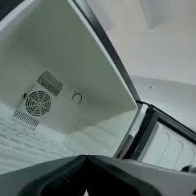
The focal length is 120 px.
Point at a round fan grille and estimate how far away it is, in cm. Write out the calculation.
Pixel: (37, 104)
Opposite edges: (32, 115), (44, 91)
Size in the image = sqrt((44 - 32)^2 + (115 - 91)^2) = 27 px
True size ≈ 8.4 cm
Depth = focal length * true size / size in the image = 120 * 8.4 / 27 = 37.3 cm
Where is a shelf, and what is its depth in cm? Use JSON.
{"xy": [1, 132], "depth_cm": 22.0}
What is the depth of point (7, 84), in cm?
29.6
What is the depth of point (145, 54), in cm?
207.3
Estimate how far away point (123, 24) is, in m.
2.728
